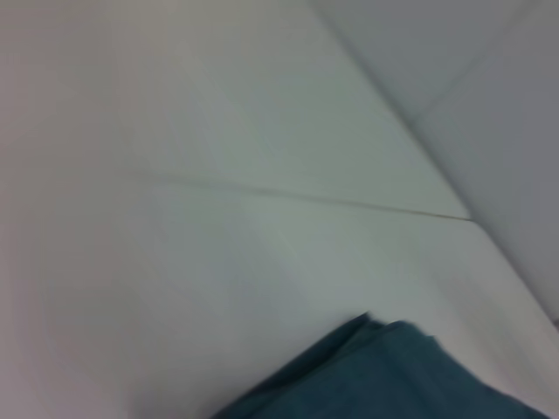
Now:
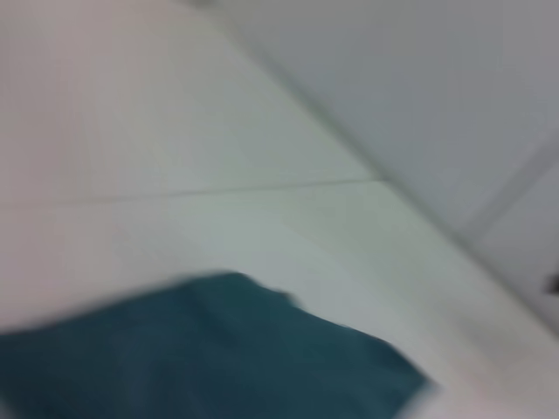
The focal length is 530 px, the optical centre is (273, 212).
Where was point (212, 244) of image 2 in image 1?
[309, 274]
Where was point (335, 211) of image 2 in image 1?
[455, 264]
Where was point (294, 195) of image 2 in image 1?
[412, 232]
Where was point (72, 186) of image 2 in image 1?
[170, 160]
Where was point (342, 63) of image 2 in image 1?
[505, 91]
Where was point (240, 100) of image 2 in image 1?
[373, 104]
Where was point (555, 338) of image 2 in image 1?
out of view
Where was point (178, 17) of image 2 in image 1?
out of view
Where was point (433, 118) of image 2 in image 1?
out of view
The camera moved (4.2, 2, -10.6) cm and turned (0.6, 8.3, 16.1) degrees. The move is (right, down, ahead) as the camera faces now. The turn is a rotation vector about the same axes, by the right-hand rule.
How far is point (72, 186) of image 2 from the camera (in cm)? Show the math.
Same point in image 1: (170, 160)
Lens distortion: small
Without the rotation = (170, 160) rotated by (-0.6, -8.3, -16.1) degrees = (78, 206)
Shift in y = 206 − 186 = 20 px
Pixels from centre = 206 − 212 = -6 px
Depth = (focal length × move down − pixels from centre × move ahead) ÷ shift = (530 × 2 − (-6) × (-10.6)) ÷ 20 = (1060 − 63.6) ÷ 20 = 996.4 ÷ 20 = 49.8 cm
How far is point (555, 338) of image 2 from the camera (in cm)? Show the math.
Same point in image 1: out of view, so can't triangulate
Depth ≈ 79.6 cm
